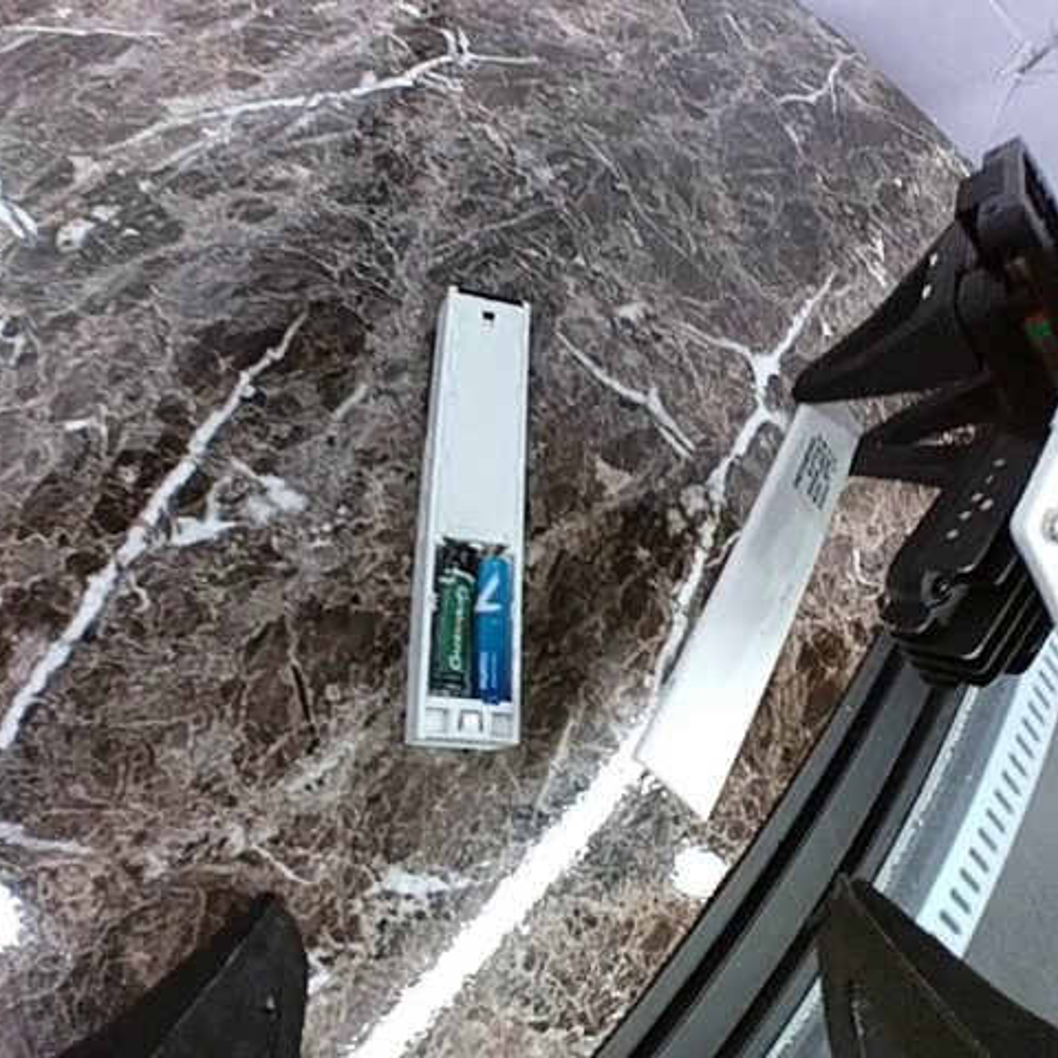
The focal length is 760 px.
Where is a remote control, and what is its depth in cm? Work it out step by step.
Pixel: (474, 472)
Edge pixels: (420, 516), (523, 522)
Apparent size = √((523 - 420)² + (522 - 516)²) = 103 px
Actual size ≈ 3.1 cm
Distance from the camera = focal length × actual size / apparent size = 760 × 3.1 / 103 = 22.9 cm
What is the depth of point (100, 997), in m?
0.157
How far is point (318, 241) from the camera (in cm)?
26.4
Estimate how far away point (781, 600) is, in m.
0.211
